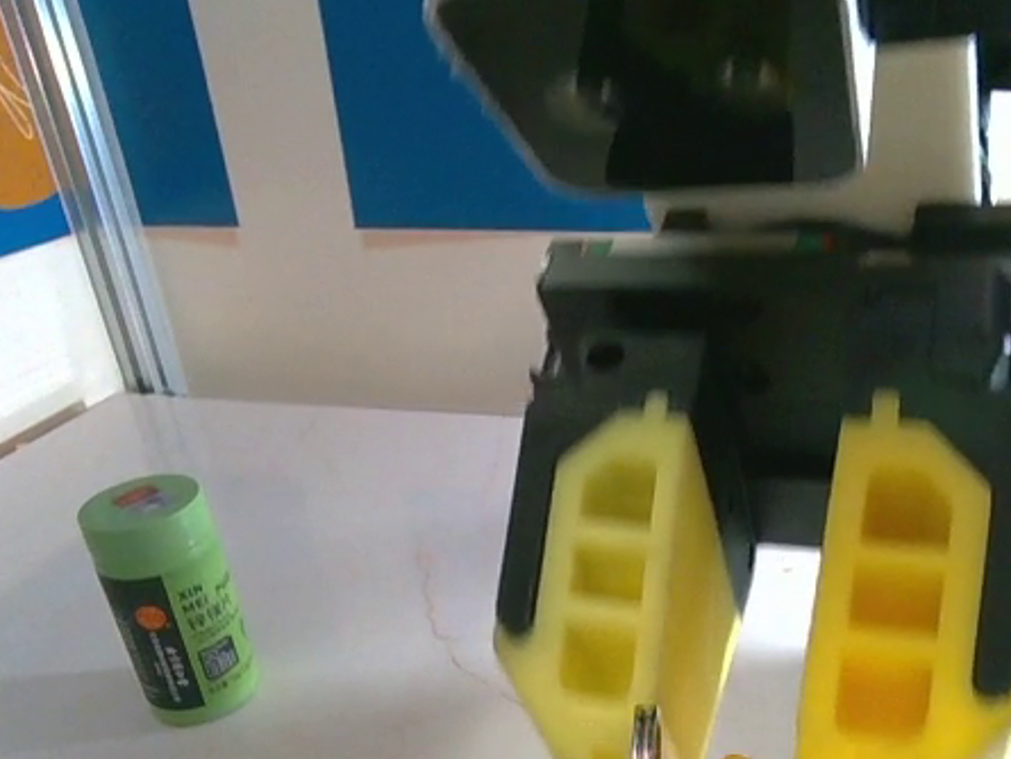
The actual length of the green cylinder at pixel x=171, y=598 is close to 11.6cm.
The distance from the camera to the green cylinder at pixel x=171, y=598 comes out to 37.8cm.
